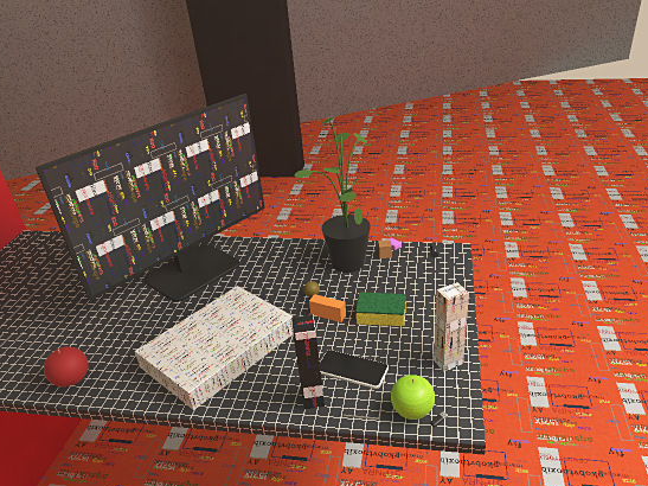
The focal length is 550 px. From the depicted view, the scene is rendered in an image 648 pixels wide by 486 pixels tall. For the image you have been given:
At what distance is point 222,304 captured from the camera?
1.288 m

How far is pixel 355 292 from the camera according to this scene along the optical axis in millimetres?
1368

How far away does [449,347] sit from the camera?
3.563 ft

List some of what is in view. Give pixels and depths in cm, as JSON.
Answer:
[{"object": "monitor", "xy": [158, 200], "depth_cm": 134.6}, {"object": "sponge", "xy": [380, 308], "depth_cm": 124.2}, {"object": "box", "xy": [308, 360], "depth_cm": 99.7}]

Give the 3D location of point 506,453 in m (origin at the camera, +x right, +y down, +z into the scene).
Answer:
(0.613, 0.706, 1.805)

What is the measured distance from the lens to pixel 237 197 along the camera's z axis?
1.528 meters

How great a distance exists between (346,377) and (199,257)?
627 mm

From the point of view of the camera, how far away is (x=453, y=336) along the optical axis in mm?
1073

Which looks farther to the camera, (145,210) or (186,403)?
(145,210)

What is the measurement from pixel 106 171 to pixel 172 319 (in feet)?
1.236

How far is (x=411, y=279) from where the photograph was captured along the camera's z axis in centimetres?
139.5

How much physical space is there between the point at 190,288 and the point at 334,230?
0.401m

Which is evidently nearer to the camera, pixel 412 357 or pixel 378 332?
pixel 412 357

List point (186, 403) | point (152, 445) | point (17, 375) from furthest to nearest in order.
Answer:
1. point (152, 445)
2. point (17, 375)
3. point (186, 403)

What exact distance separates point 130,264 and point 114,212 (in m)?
0.144

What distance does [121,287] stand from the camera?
1469mm

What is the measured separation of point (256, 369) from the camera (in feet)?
3.834

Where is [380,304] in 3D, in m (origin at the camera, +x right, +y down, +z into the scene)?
(0.132, 0.141, 1.257)
